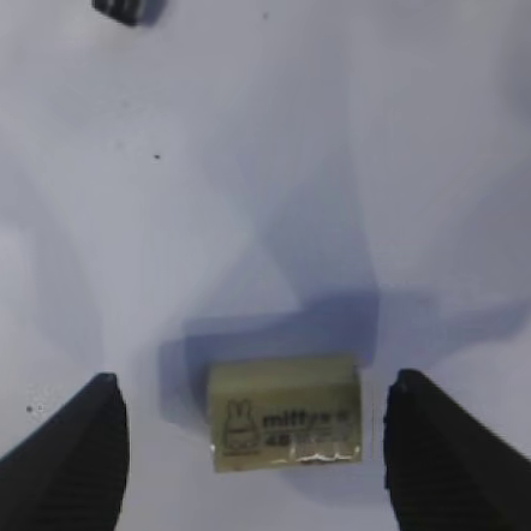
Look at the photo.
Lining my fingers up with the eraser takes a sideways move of 0.6cm right.
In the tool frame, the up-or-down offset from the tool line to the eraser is 0.9cm down.
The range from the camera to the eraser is 12.3cm.
